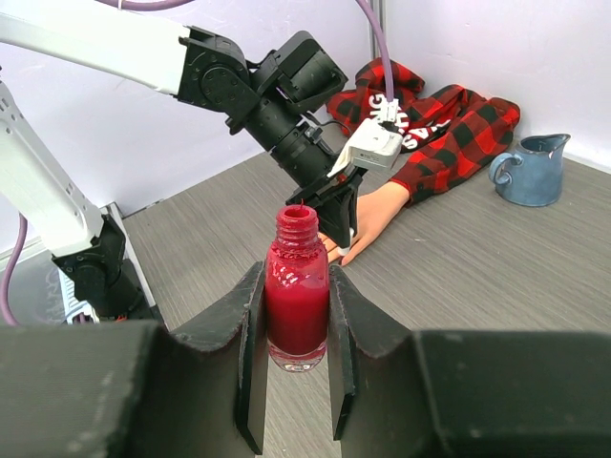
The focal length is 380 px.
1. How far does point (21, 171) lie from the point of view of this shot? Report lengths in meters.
Its depth is about 0.389 m.
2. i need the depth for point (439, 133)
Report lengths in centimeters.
73.0 cm from the camera.
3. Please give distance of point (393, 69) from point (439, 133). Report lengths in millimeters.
Estimated: 169 mm.
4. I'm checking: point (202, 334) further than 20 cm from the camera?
no
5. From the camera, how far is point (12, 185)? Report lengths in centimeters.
Somewhere near 39.4 cm.
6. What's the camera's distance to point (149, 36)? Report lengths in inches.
About 12.9 in from the camera.
